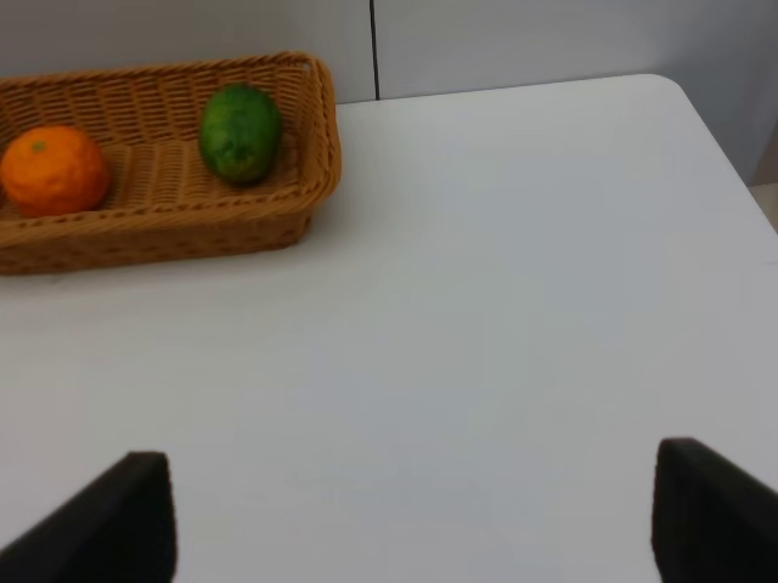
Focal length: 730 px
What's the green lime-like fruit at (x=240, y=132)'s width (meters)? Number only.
0.056
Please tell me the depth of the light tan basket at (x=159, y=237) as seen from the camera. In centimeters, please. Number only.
47.3
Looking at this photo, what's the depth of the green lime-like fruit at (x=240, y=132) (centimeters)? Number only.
48.9
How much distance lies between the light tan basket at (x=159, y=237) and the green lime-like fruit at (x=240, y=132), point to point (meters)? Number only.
0.087
